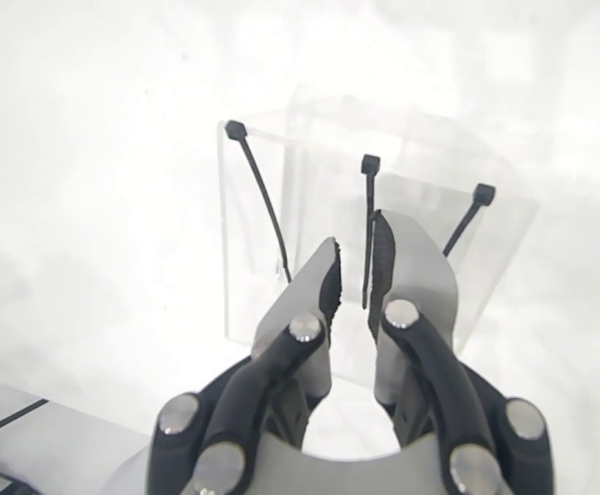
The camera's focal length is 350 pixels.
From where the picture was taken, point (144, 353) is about 0.272 m away.
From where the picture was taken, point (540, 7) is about 0.086 m away.
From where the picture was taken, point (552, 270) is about 0.121 m away.
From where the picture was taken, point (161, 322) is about 0.243 m away.
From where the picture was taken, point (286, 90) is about 0.130 m away.
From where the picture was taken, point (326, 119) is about 0.130 m away.
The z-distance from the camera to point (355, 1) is 0.106 m.
